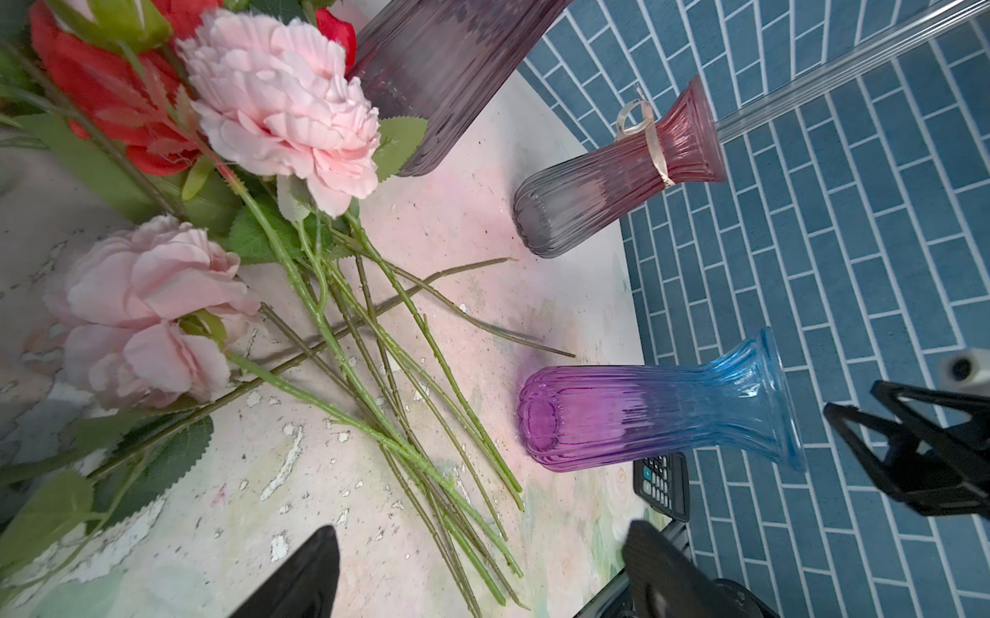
**How far away is the mauve vase @ (x=572, y=198) from the hand's fingertips? A rough figure will do.**
39cm.

